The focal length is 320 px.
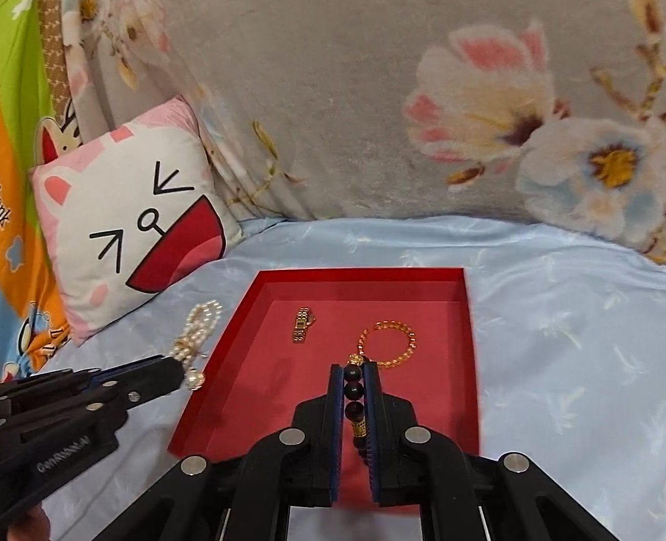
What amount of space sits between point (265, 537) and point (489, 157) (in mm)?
399

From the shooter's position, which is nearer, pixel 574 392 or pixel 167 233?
pixel 574 392

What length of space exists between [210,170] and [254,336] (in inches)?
13.82

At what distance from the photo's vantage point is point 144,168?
17.00 inches

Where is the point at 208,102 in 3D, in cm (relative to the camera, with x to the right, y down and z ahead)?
(-21.1, -28.3, 45.0)

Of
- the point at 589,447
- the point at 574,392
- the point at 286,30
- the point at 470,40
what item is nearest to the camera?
the point at 589,447

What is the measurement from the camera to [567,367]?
0.232 metres

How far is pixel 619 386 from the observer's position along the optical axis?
7.65 inches

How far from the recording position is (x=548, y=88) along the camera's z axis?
0.761 feet

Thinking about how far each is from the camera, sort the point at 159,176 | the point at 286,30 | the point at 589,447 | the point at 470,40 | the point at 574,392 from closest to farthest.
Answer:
the point at 589,447 < the point at 574,392 < the point at 470,40 < the point at 286,30 < the point at 159,176

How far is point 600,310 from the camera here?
0.253 metres

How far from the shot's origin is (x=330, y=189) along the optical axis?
0.476 meters

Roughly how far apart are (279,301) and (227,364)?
119 millimetres

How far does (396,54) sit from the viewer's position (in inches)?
11.23

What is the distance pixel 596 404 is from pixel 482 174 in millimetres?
295

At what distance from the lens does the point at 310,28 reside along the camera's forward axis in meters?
0.294

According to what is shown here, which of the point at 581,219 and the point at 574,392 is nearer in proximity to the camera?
the point at 574,392

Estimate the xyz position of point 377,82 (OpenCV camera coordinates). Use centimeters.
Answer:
(4.8, -22.0, 32.3)

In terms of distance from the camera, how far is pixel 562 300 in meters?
0.279

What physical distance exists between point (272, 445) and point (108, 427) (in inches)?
2.87

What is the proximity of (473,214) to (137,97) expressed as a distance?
668 millimetres

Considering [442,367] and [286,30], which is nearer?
[442,367]

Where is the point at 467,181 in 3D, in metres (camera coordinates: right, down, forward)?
(0.171, -0.118, 0.372)
